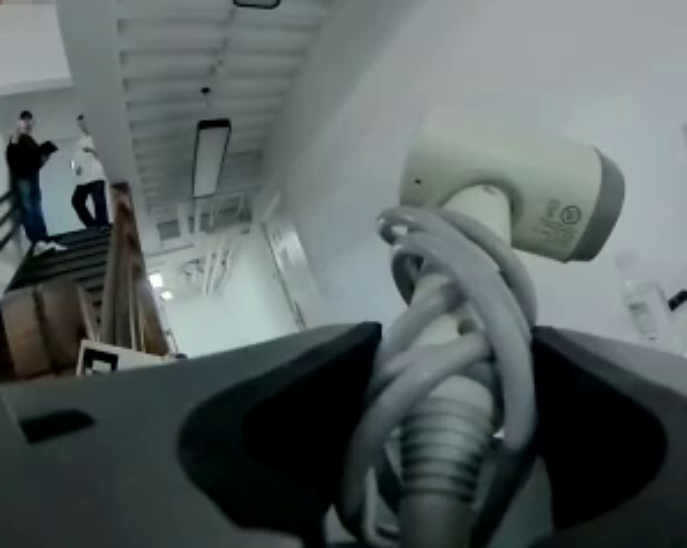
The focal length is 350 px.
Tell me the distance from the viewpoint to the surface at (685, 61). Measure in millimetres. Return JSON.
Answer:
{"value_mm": 448}
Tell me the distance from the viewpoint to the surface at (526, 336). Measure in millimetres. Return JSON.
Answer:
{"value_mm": 99}
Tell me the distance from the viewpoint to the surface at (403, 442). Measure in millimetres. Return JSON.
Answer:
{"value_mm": 109}
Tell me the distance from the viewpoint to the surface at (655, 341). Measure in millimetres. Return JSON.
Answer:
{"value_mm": 403}
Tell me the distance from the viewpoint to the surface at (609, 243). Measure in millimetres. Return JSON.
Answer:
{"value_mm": 845}
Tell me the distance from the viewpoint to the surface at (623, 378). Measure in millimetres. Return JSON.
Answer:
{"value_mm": 66}
